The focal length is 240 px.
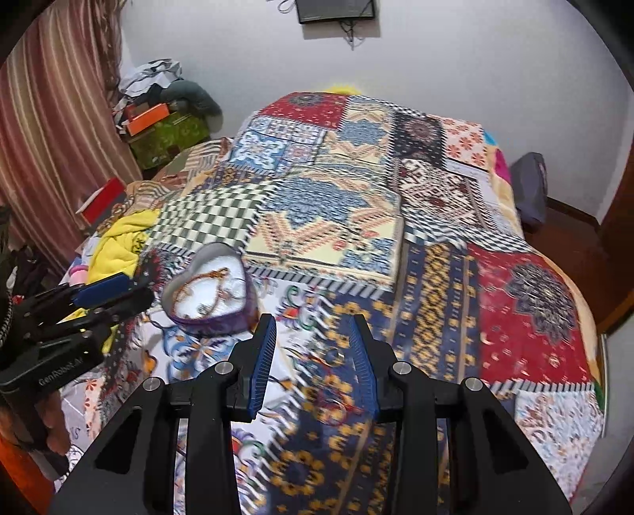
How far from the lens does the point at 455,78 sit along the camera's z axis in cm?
83.5

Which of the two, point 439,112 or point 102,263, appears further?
point 439,112

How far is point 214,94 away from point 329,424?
6.118 ft

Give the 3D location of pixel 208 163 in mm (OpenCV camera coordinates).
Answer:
(-439, -428, 944)

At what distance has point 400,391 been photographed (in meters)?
0.065

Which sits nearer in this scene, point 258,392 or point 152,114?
point 258,392

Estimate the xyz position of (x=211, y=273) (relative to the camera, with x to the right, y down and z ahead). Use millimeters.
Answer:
(-104, 13, 246)

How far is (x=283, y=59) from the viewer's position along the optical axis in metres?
1.056

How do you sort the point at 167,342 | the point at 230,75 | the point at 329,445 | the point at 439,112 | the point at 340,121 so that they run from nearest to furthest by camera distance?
the point at 329,445 < the point at 167,342 < the point at 340,121 < the point at 439,112 < the point at 230,75

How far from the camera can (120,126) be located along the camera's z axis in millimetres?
1139

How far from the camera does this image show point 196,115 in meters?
1.378

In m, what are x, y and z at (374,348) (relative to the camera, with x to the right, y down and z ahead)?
(0.025, 0.034, 0.089)

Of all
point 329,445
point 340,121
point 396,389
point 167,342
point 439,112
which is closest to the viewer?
point 396,389

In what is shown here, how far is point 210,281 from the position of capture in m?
0.243

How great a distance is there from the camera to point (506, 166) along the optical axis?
495mm

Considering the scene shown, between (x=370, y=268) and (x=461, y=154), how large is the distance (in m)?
0.514

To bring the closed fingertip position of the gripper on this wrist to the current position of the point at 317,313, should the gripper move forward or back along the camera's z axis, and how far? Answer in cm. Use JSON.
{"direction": "forward", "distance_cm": 10.0}

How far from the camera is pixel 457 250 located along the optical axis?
0.234m

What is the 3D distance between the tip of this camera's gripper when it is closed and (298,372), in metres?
0.093

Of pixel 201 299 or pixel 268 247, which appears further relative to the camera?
pixel 268 247

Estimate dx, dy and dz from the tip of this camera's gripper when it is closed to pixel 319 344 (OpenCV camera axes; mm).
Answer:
(8, 39, 88)

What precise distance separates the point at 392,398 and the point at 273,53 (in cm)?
160.4

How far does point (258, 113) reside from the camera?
616 mm

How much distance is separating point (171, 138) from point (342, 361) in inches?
64.80

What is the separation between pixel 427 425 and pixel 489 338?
0.584 ft

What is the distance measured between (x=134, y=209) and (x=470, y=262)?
3.235 feet

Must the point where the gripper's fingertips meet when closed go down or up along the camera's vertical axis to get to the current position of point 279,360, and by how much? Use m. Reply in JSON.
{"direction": "down", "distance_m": 0.052}
